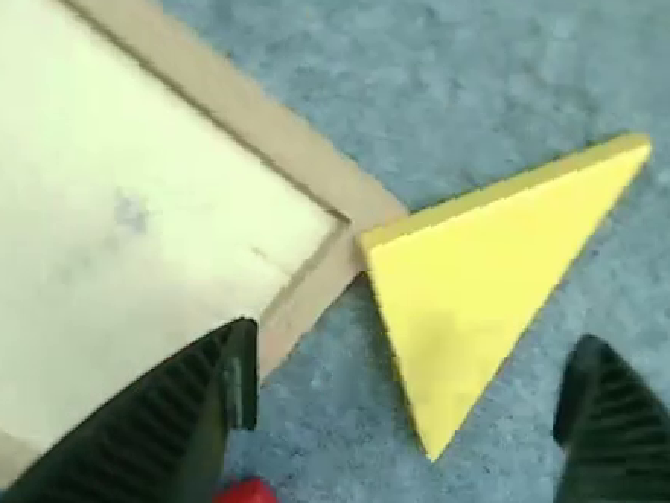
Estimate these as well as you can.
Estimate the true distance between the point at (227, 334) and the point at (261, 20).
~7.2 centimetres
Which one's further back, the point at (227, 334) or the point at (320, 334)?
The point at (320, 334), by depth.
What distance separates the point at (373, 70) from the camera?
It's roughly 15.3 centimetres from the lens.
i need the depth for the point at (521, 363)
Roughly 18.2 centimetres from the viewpoint.
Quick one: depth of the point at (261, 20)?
14.8 centimetres from the camera.
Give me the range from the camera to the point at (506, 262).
Maybe 16.0 centimetres.
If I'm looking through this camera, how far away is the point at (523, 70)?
Somewhere near 15.5 centimetres.
